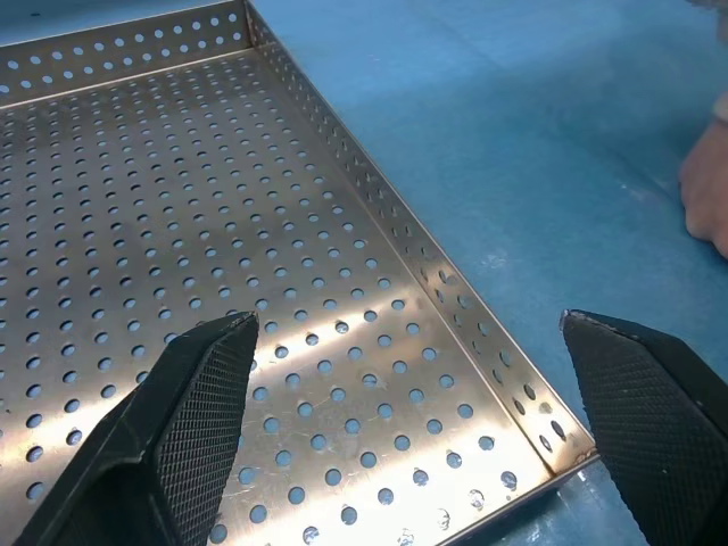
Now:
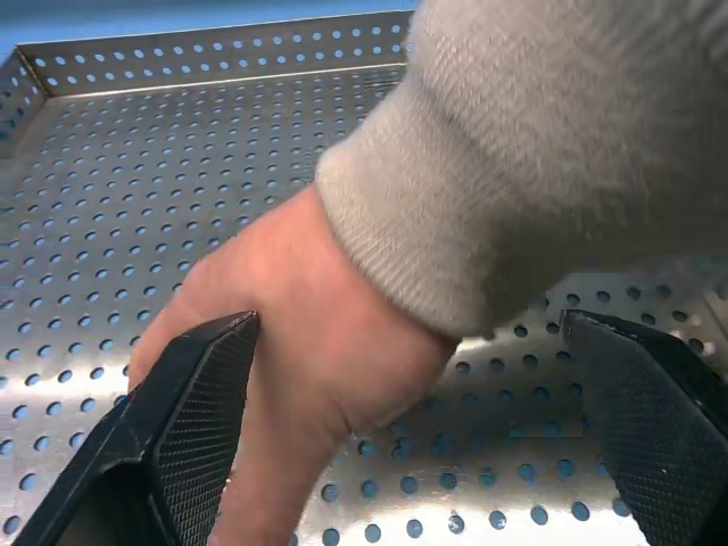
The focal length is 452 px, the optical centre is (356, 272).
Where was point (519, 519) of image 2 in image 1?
hidden
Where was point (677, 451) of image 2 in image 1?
on the gripper
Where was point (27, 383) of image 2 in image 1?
out of view
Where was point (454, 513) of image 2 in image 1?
hidden
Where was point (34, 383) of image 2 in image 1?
out of view
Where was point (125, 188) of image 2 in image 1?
out of view
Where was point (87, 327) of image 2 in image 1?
out of view
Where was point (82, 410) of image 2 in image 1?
out of view
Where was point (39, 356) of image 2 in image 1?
out of view
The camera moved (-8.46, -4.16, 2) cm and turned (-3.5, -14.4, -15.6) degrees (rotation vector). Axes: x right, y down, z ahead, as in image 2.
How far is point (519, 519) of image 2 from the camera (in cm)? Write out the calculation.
Match in image 1: hidden, so can't triangulate
Estimated depth ~ 17.0 cm
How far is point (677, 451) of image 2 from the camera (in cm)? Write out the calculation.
Match in image 1: it moves with the camera, so can't triangulate
Estimated depth ~ 6.6 cm
